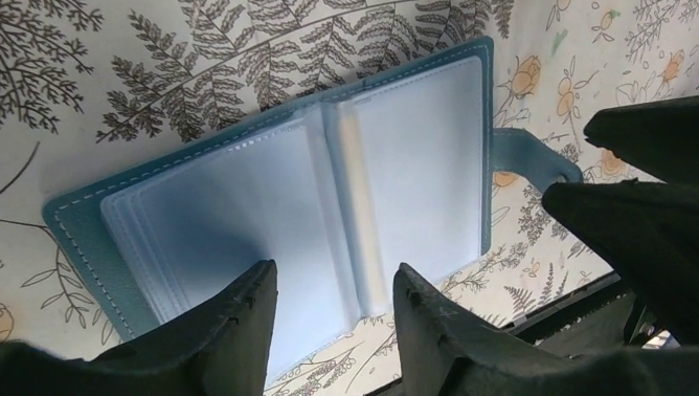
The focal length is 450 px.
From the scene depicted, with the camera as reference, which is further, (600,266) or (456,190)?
(600,266)

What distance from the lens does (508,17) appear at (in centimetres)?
18.3

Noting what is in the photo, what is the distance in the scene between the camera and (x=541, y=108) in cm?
21.8

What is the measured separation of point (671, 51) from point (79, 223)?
31.4cm

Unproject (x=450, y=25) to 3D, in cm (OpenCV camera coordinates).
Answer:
(3.7, -6.3, 16.9)

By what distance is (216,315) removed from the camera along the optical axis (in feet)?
0.305

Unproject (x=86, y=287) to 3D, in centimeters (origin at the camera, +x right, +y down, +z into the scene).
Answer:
(-7.7, 2.6, 12.7)

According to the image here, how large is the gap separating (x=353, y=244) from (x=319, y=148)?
1.66 inches

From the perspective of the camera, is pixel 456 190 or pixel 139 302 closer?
pixel 139 302

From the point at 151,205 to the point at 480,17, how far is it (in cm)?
13.7

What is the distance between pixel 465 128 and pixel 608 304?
0.278 m

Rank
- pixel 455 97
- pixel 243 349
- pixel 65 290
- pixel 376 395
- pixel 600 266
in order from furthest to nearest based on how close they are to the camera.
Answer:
pixel 600 266, pixel 376 395, pixel 455 97, pixel 65 290, pixel 243 349

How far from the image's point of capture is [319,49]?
143 mm

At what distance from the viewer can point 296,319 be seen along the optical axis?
6.54 inches

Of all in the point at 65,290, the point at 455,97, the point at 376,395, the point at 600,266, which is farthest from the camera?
the point at 600,266

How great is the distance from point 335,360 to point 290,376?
2.3cm

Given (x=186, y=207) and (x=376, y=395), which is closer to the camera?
(x=186, y=207)

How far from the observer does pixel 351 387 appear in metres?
0.219

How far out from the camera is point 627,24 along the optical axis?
23.2cm

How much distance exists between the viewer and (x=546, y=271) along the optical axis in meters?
0.287

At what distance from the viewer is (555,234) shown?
27.4 centimetres

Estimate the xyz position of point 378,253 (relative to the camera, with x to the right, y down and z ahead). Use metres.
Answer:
(0.011, 0.022, 0.177)

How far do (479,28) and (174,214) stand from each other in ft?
0.434
